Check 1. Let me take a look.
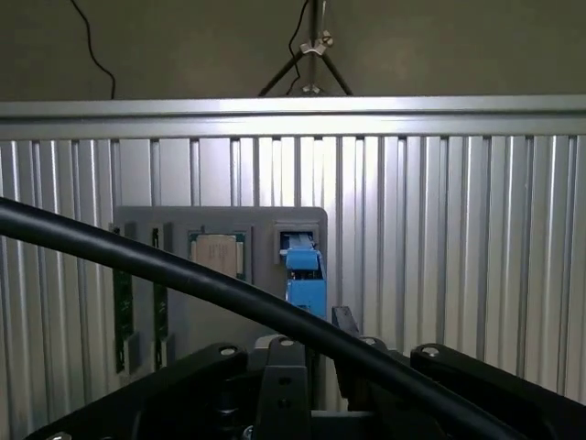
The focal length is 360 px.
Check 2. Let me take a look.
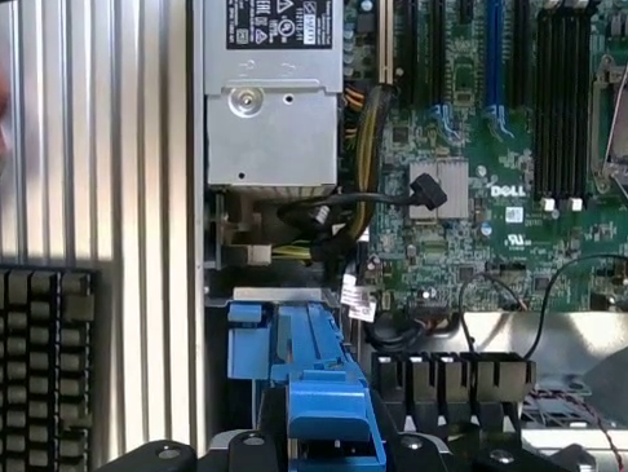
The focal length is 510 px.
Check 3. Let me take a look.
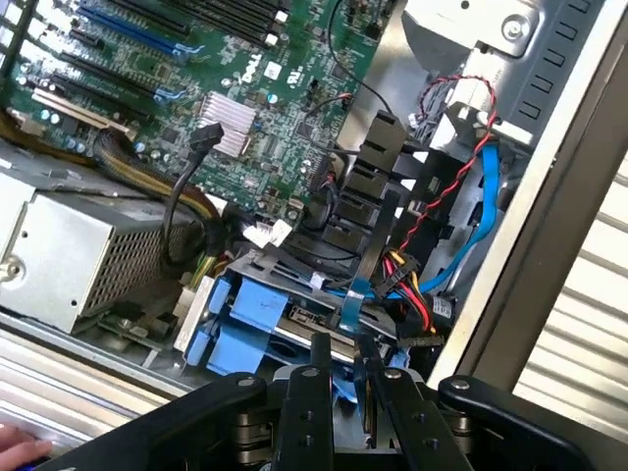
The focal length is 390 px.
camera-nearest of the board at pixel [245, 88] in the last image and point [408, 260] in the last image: point [408, 260] in the last image
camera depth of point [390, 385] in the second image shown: 12.7in
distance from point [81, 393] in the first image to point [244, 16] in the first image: 46.6in
